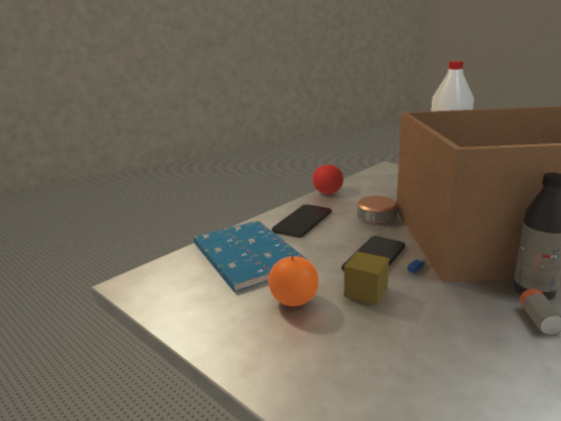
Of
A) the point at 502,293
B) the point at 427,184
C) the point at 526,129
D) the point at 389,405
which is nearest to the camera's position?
the point at 389,405

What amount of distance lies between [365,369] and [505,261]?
31.6cm

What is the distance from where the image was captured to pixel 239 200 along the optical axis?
2.827m

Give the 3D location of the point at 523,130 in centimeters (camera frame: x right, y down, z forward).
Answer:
(50.8, -16.7, 90.5)

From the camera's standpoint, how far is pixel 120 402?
4.400ft

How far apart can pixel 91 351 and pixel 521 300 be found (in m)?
1.404

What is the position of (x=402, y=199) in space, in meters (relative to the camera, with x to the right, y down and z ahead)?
(0.257, -0.024, 0.925)

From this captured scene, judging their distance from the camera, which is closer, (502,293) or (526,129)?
(502,293)

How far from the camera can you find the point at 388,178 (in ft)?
3.896

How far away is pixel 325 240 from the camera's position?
2.842ft

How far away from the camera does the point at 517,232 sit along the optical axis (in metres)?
0.674

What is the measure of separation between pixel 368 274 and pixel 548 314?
23.6 centimetres

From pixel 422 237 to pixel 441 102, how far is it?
32.7 centimetres

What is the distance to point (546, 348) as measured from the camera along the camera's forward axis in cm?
55.6

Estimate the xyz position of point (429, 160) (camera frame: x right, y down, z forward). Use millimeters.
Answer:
(252, -85, 742)

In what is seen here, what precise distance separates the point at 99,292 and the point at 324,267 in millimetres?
372

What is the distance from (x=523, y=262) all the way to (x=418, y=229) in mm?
204

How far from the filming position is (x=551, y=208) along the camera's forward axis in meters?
0.602

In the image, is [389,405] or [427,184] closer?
[389,405]

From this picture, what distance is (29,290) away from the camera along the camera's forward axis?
1.947 m

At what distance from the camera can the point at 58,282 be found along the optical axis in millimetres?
1998

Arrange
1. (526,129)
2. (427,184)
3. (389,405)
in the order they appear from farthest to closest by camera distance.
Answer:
(526,129), (427,184), (389,405)
